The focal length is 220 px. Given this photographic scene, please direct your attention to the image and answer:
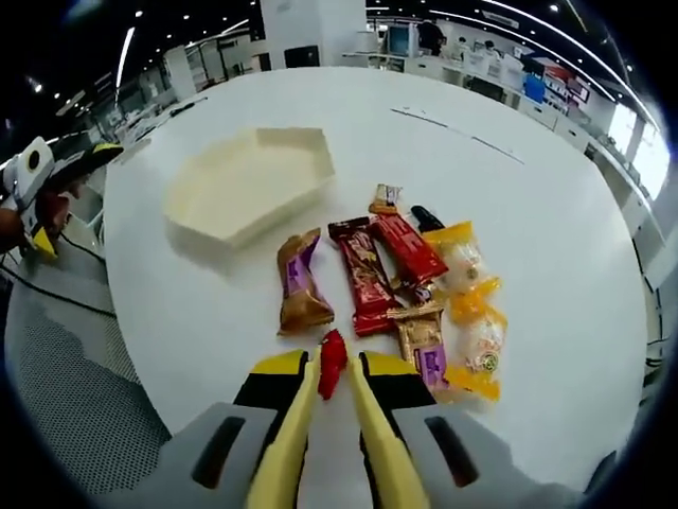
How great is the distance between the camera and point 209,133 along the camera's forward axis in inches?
16.29

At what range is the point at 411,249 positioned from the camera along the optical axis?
0.16 meters

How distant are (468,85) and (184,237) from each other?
3516 mm

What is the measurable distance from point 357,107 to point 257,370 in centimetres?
49.3

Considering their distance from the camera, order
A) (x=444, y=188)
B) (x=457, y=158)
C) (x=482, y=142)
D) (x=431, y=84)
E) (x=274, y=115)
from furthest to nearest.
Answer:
(x=431, y=84) > (x=274, y=115) > (x=482, y=142) > (x=457, y=158) > (x=444, y=188)

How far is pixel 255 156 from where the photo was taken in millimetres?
293

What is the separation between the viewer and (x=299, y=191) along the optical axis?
233 millimetres

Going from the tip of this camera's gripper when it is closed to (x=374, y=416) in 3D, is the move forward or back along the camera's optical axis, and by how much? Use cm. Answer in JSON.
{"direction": "back", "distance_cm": 6.9}

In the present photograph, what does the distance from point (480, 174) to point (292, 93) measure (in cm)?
56.4

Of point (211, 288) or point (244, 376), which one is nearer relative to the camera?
point (244, 376)

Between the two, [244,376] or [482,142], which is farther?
[482,142]

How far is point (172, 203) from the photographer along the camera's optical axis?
20.9cm

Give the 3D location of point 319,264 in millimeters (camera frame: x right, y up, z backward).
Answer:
(-13, -7, -183)

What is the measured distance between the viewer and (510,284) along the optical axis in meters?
0.16

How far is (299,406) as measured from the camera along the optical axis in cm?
6.3

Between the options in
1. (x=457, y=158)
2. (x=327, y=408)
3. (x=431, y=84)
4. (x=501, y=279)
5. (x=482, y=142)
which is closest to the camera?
(x=327, y=408)

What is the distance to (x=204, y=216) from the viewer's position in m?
0.23

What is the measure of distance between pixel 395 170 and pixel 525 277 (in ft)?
0.63

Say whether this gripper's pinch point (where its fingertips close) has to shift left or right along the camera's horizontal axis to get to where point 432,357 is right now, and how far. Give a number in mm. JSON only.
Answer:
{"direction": "right", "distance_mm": 47}

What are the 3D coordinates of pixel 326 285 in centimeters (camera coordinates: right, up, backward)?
(-0.7, -2.3, -17.2)

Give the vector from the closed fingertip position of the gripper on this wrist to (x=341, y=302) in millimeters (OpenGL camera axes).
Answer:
(-7, 21, -35)

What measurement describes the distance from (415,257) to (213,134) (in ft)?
1.65

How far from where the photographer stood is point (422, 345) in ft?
0.40

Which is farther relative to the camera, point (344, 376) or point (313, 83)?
point (313, 83)

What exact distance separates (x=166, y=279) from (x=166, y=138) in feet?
2.03

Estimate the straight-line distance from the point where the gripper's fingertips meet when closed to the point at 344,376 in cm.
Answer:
2.6

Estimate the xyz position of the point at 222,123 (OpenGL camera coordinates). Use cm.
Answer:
(-28.4, 33.3, -44.1)
